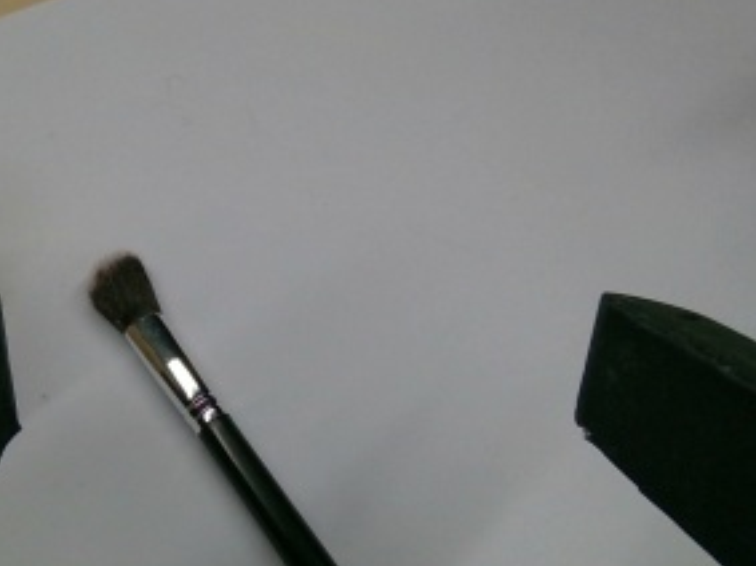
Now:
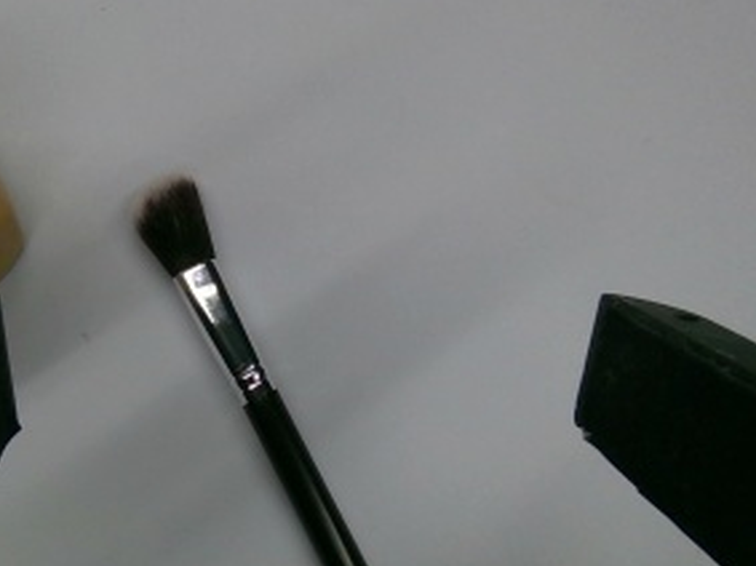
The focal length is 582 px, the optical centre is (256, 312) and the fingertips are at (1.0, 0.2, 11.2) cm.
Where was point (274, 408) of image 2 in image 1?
[228, 431]
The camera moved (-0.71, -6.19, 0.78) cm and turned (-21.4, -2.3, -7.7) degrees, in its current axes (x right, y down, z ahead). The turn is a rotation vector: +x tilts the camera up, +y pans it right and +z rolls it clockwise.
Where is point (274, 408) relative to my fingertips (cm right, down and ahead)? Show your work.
Match in image 1: (228, 431)
Lens distortion: small
Without the rotation = (228, 431) rotated by (21.4, 2.3, 7.7) degrees = (251, 208)
Disparity in y = 208 - 408 = -200 px
Pixels from centre = 208 - 312 = -104 px
Depth = (focal length * move down - pixels from centre * move ahead) / disparity = (582 * (-6.19) - (-104) * 0.78) / (-200) = (-3602.58 - (-81.12)) / (-200) = -3521.46 / (-200) = 17.6 cm
Right of the camera = (x - centre x) * depth / focal length = (274 - 256) * 17.6 / 582 = 0.5 cm
Down from the camera = (y - centre y) * depth / focal length = (408 - 312) * 17.6 / 582 = 2.9 cm
Offset = (right, down, depth) - fingertips = (0.5, 2.9, 17.6) - (1.0, 0.2, 11.2) = (-0.5, 2.7, 6.4) cm
If I closed now, would that point be between the fingertips? no
